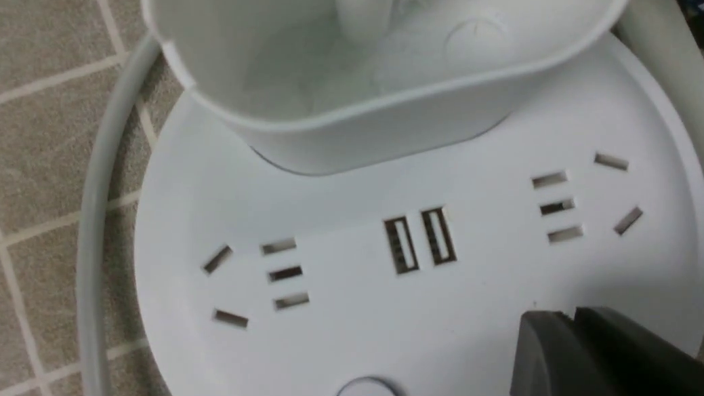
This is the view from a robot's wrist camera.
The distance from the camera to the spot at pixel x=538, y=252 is 5.4 inches.
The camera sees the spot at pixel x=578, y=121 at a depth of 5.5 inches.
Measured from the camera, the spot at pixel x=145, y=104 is 6.7 inches away.
